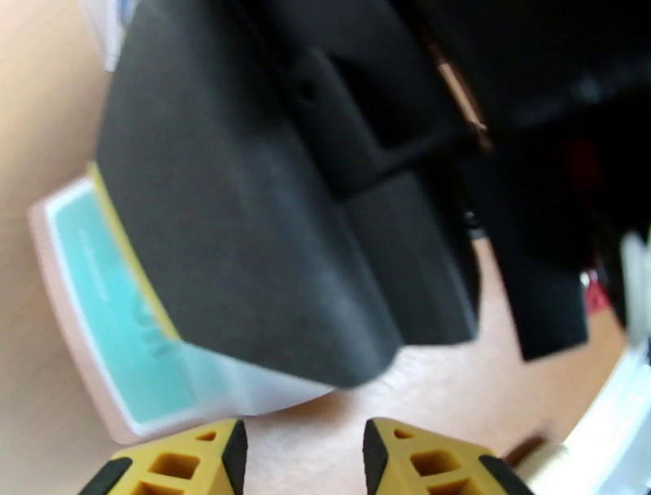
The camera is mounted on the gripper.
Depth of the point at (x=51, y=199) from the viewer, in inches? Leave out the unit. 4.3
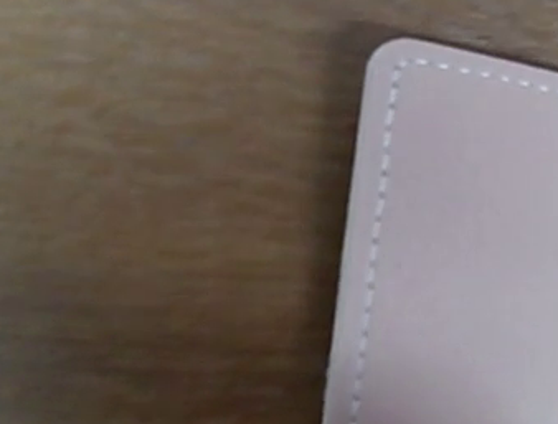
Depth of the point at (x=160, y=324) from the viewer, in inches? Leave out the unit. 3.6
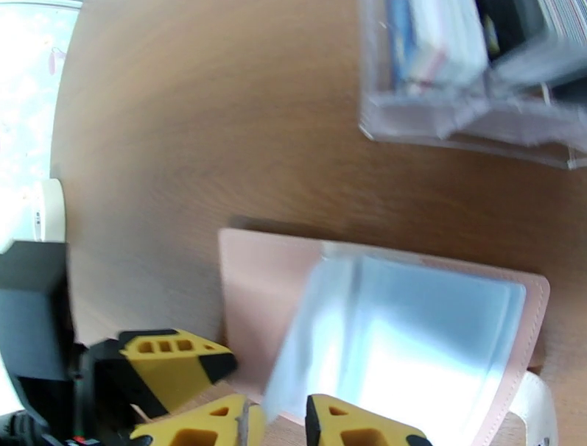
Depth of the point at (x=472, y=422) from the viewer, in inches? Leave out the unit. 4.1
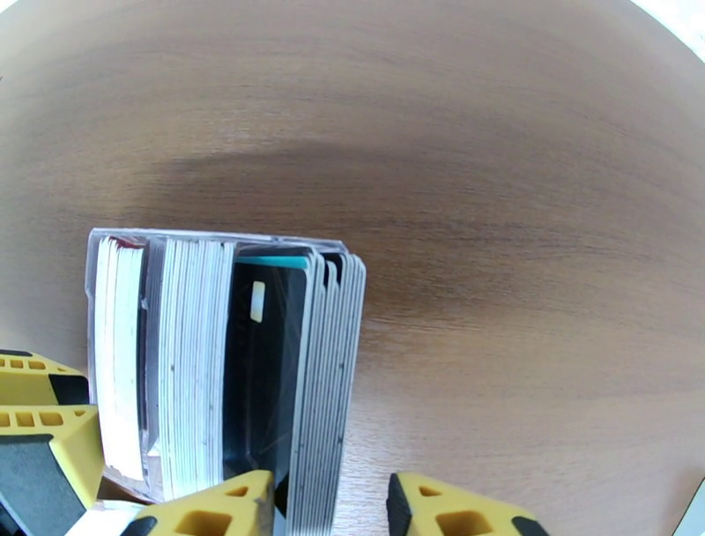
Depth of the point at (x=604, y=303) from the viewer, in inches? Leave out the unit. 6.6
